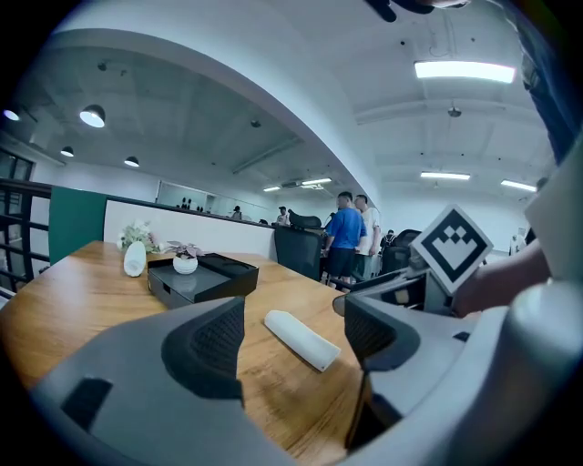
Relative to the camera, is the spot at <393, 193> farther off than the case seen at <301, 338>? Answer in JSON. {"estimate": true}
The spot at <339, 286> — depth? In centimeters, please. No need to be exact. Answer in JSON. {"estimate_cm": 108}
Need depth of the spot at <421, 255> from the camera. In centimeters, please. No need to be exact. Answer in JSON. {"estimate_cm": 10}
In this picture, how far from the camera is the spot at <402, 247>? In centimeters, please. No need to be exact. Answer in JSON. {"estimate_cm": 87}
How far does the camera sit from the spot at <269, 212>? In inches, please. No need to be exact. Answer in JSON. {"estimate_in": 229}
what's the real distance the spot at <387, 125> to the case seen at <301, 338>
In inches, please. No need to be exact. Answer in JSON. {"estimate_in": 142}
